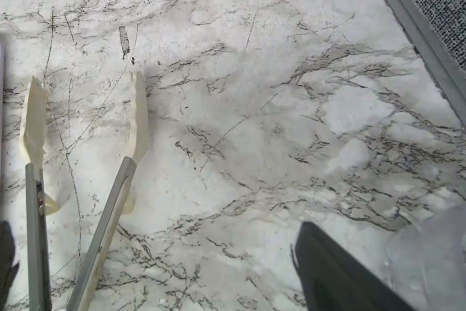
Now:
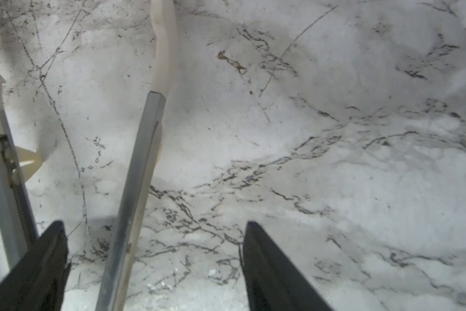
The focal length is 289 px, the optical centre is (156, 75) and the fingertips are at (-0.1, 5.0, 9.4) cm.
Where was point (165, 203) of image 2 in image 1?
[133, 244]
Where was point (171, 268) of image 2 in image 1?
[133, 296]
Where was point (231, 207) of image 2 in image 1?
[178, 249]
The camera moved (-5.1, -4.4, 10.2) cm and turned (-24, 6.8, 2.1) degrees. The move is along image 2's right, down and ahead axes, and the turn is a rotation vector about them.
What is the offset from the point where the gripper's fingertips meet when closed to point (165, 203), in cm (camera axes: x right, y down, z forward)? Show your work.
Match in image 1: (133, 244)
Lens distortion: small
Without the rotation = (133, 244) rotated by (24, -6.8, -2.1) degrees = (106, 109)
Shift in y = 109 - 203 = -94 px
Pixels from centre = 109 - 75 = 34 px
Depth = (focal length × move down - pixels from centre × move ahead) / shift = (289 × (-4.4) - 34 × 10.2) / (-94) = (-1271.6 - 346.8) / (-94) = -1618.4 / (-94) = 17.2 cm
Right of the camera ≈ 0.5 cm
Down from the camera ≈ 7.2 cm
Offset = (right, down, depth) - fingertips = (0.5, 7.2, 17.2) - (-0.1, 5.0, 9.4) = (0.6, 2.2, 7.8) cm
Between the fingers? no
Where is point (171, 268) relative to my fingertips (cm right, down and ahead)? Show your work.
Match in image 1: (133, 296)
Lens distortion: small
Without the rotation = (133, 296) rotated by (24, -6.8, -2.1) degrees = (110, 147)
Shift in y = 147 - 268 = -121 px
Pixels from centre = 147 - 75 = 72 px
Depth = (focal length × move down - pixels from centre × move ahead) / shift = (289 × (-4.4) - 72 × 10.2) / (-121) = (-1271.6 - 734.4) / (-121) = -2006 / (-121) = 16.6 cm
Right of the camera ≈ 0.8 cm
Down from the camera ≈ 10.5 cm
Offset = (right, down, depth) - fingertips = (0.8, 10.5, 16.6) - (-0.1, 5.0, 9.4) = (0.9, 5.5, 7.2) cm
Between the fingers? no
